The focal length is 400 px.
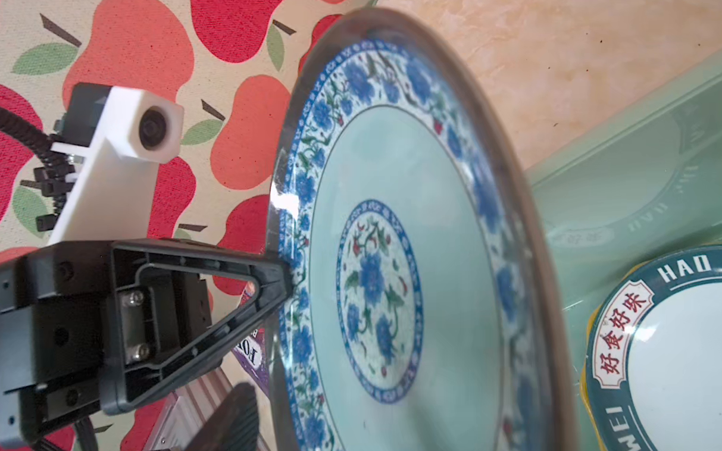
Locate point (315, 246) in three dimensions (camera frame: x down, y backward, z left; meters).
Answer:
(0.007, -0.161, 0.018)

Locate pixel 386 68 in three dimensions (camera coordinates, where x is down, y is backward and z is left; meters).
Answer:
(-0.037, -0.096, -0.007)

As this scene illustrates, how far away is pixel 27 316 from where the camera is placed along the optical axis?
157 millimetres

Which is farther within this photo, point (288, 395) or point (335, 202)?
point (288, 395)

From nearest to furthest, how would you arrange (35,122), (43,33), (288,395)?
(288,395), (43,33), (35,122)

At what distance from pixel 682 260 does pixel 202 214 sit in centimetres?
61.8

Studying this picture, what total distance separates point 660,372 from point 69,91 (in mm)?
656

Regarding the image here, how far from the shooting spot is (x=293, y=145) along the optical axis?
0.16m

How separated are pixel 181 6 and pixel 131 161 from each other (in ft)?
1.42

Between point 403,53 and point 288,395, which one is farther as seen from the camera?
point 288,395

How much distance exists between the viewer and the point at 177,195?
24.47 inches

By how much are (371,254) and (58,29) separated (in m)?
0.54

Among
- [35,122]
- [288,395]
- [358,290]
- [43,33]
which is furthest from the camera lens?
[35,122]

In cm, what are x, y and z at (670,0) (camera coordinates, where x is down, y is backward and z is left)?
(-20.5, -35.9, -30.0)

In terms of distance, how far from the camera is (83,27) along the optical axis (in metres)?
0.47

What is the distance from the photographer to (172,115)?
0.688 ft

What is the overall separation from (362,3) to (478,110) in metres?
0.75

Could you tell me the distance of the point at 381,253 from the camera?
0.12 meters

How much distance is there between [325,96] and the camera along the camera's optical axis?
5.13 inches

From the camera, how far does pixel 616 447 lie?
294 mm

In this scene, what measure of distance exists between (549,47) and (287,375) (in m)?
0.43

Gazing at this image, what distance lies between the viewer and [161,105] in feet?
0.66
